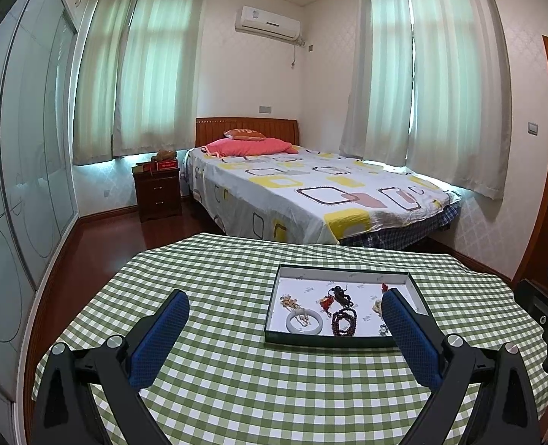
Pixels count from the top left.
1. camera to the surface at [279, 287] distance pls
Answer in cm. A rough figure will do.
52 cm
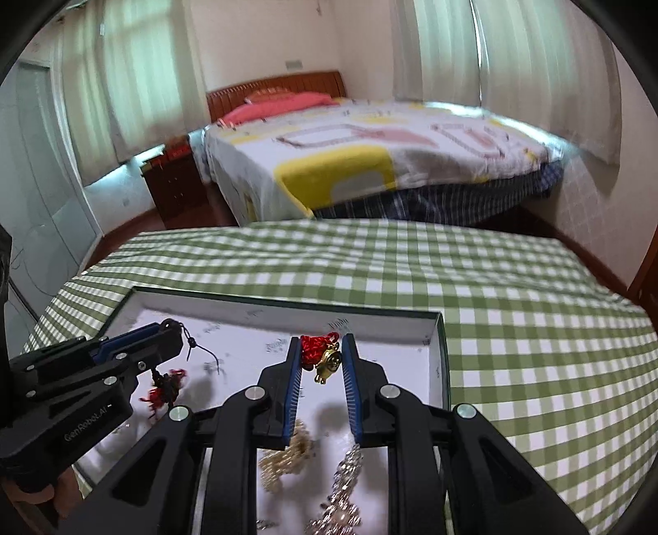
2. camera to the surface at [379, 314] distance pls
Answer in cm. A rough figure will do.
18 cm
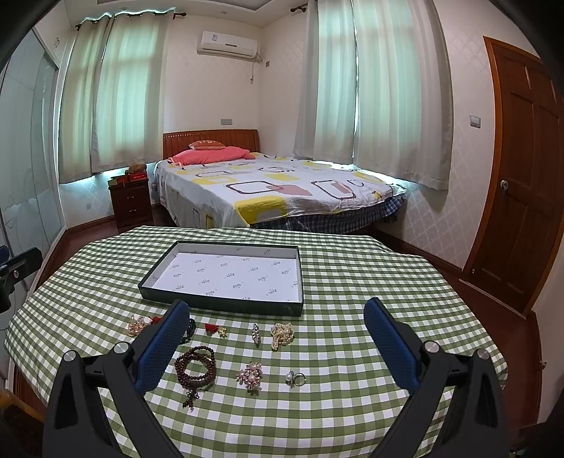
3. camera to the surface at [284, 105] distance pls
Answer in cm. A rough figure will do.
235 cm
